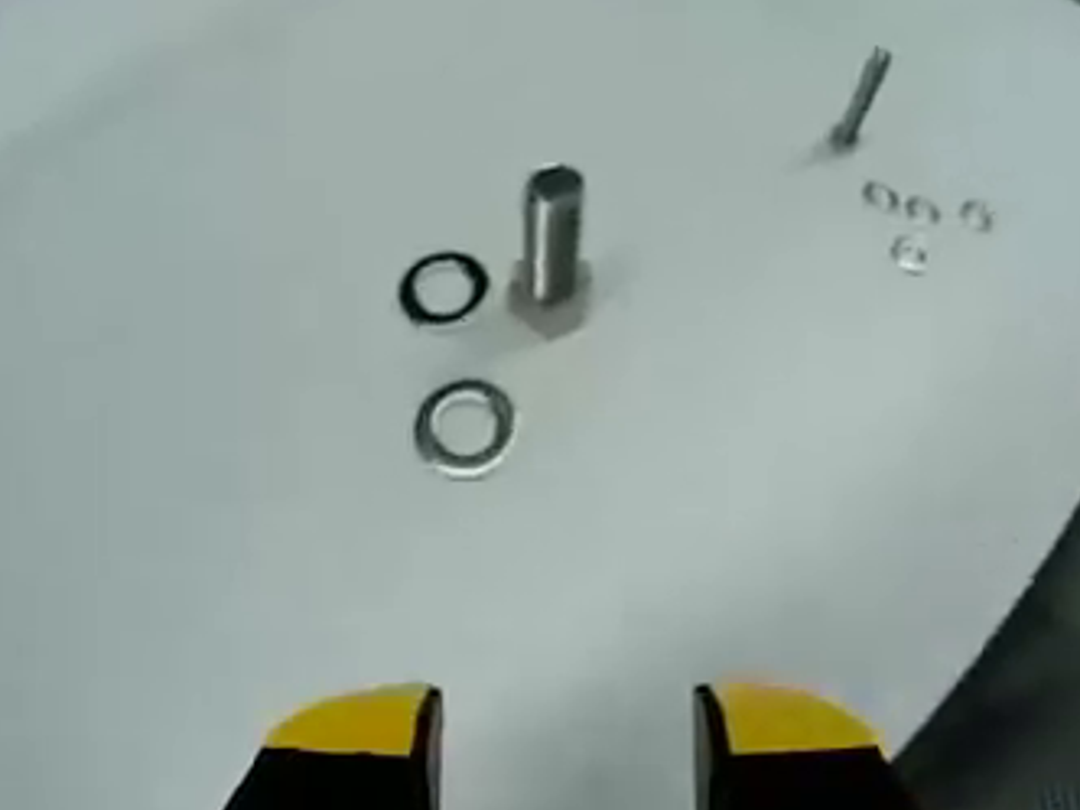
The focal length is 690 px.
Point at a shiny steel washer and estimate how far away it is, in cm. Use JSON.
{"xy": [466, 427], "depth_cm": 23.9}
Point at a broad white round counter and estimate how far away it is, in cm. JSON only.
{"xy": [125, 242], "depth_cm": 27.2}
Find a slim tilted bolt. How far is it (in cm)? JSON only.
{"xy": [863, 95], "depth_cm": 27.7}
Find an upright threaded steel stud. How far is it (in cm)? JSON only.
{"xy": [551, 245], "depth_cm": 21.8}
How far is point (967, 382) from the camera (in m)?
0.254
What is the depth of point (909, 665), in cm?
20.5
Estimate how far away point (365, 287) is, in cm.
26.3
